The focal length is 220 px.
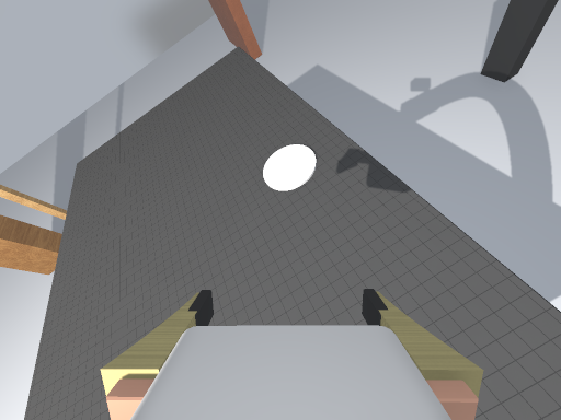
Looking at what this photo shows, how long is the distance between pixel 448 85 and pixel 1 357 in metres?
3.328

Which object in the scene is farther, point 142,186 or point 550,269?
point 550,269

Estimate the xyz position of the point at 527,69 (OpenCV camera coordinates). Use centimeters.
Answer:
(121.5, -69.3, 106.3)

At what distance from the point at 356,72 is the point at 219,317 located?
176.4 centimetres

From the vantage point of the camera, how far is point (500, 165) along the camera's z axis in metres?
0.909

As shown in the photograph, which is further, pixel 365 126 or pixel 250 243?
pixel 365 126

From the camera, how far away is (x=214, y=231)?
0.362 m

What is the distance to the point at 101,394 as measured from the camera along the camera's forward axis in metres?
0.299

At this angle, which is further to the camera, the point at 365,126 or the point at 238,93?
the point at 365,126

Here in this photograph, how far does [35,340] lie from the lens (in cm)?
144.3

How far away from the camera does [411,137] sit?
44.22 inches

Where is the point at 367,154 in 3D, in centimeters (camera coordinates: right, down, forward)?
(13.0, -8.2, 32.2)

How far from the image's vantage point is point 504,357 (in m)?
0.181

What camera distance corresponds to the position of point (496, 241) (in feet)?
2.611

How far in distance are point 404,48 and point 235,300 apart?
74.70 inches

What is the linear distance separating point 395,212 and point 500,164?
1032 mm

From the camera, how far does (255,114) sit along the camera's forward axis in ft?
1.556
